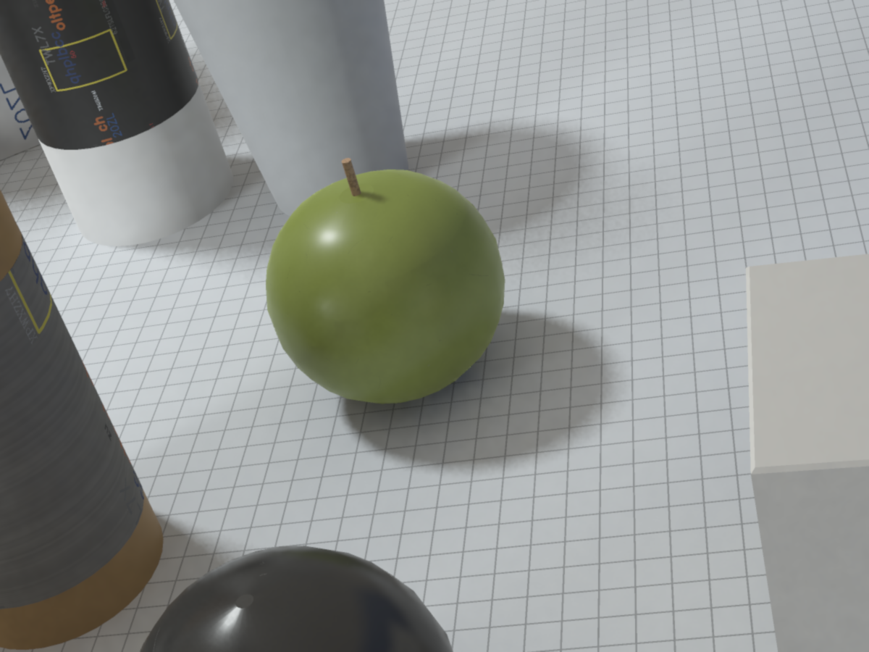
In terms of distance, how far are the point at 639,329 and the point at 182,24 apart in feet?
1.151

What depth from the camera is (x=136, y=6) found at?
48.0 centimetres

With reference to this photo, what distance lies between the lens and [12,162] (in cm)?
59.9

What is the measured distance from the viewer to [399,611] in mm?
268

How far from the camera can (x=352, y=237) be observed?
37.3 cm

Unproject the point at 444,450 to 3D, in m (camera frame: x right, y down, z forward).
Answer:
(0.003, 0.033, 0.386)

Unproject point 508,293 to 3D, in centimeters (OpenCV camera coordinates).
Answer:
(2.2, -1.0, 43.8)

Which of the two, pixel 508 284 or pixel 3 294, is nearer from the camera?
pixel 3 294

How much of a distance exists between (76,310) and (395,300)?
0.165 m

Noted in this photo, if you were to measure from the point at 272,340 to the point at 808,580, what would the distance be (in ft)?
0.726

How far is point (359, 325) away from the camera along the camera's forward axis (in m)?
0.371

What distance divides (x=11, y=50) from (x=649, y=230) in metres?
0.217

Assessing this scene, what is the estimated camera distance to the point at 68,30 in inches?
18.54

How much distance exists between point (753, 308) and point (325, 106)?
8.55 inches

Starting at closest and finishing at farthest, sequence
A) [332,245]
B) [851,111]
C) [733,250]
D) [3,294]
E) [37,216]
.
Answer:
[3,294] < [332,245] < [733,250] < [851,111] < [37,216]

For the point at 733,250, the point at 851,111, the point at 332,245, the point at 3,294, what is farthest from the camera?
the point at 851,111

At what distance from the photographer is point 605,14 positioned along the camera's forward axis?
579mm

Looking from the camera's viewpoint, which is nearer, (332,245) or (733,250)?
(332,245)

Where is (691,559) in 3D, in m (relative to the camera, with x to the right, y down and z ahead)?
(0.059, 0.053, 0.334)

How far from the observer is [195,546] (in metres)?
0.379

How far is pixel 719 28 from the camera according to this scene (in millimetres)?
545

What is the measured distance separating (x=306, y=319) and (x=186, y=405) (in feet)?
0.238
